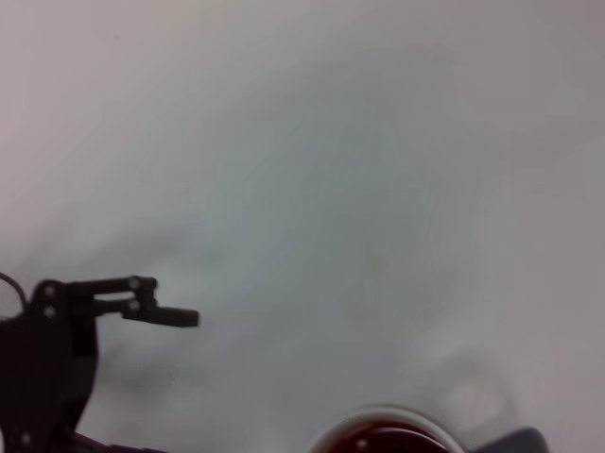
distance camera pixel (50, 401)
approx. 247 millimeters
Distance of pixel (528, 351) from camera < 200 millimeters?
no
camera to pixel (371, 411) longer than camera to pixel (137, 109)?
no
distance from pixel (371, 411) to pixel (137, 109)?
approx. 297 millimeters
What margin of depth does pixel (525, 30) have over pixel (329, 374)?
approx. 81 millimeters
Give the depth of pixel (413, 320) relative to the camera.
approx. 344 millimeters
